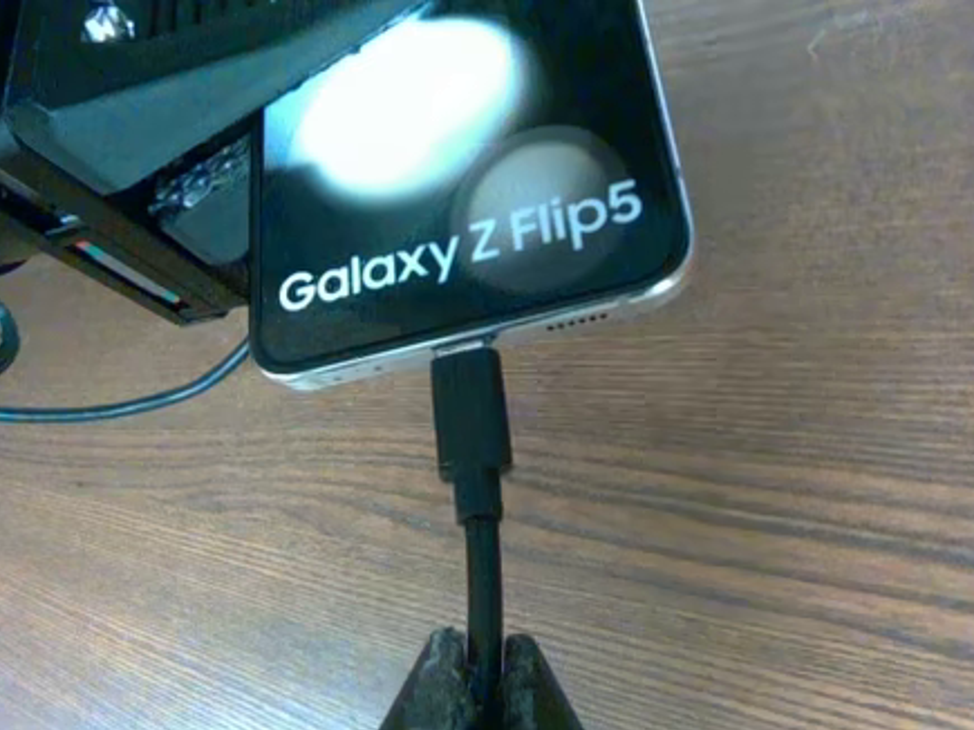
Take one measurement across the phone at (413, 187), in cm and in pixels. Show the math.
Physical size ~ 7.1 cm
Endpoints: (251, 225), (669, 128)
Apparent size = sqrt((669 - 251)**2 + (225 - 128)**2) = 429 px
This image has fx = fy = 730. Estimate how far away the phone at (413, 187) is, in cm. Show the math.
Depth = focal length * physical size / apparent size = 730 * 7.1 / 429 = 12.1 cm
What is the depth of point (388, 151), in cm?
12.1
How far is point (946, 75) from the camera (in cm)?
19.9
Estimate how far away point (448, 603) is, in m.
0.234
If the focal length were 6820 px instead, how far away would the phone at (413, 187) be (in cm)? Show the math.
Depth = focal length * physical size / apparent size = 6820 * 7.1 / 429 = 112.9 cm
